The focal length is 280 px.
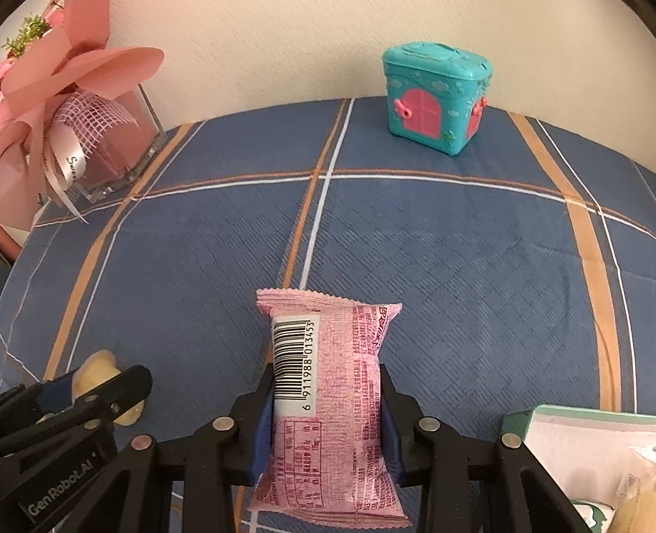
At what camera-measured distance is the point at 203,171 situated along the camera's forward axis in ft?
0.80

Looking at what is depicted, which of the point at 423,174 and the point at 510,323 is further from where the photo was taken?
the point at 423,174

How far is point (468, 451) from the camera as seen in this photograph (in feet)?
0.20

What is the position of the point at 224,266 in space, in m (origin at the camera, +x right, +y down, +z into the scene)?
(-0.066, -0.001, 0.173)

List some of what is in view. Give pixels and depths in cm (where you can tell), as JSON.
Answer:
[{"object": "glass vase", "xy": [103, 158]}, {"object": "pink snack packet", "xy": [329, 409], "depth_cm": 8.3}, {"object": "pale green container", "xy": [592, 436]}, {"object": "teal toy house", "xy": [436, 98], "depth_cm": 17.5}]

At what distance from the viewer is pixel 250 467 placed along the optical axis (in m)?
0.06

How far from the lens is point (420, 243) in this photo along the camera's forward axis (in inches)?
6.34

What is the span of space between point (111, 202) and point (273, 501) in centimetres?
35.7

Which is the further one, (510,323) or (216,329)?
(216,329)

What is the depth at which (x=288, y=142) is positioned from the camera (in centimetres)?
24.5

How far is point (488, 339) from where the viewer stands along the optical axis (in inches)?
4.89

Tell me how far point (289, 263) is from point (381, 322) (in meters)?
0.08

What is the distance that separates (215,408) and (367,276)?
0.11m

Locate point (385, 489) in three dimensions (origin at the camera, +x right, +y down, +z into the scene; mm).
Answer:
(21, 77, 74)

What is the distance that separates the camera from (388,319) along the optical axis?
4.33 inches

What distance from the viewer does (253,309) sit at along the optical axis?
6.07 inches

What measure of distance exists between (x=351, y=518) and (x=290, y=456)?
0.112 ft
